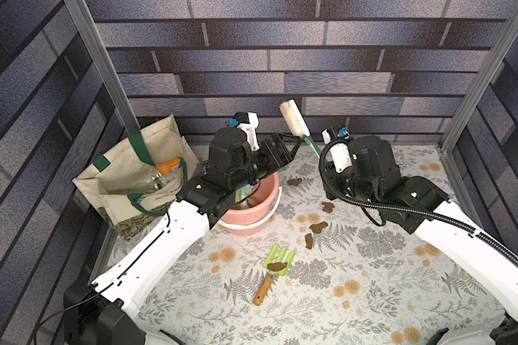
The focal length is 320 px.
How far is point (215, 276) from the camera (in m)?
0.908
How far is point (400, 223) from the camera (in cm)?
49.6
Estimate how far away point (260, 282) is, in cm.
89.4
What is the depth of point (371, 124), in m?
1.218
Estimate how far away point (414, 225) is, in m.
0.496
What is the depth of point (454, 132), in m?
1.203
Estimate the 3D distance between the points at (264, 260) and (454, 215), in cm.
58.4
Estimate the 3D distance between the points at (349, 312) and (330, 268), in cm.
12.7
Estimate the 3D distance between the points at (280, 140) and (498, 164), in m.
0.759
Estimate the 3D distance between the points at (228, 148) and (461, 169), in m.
1.024
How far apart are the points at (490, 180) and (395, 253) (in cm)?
39.9
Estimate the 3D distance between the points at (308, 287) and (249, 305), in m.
0.170
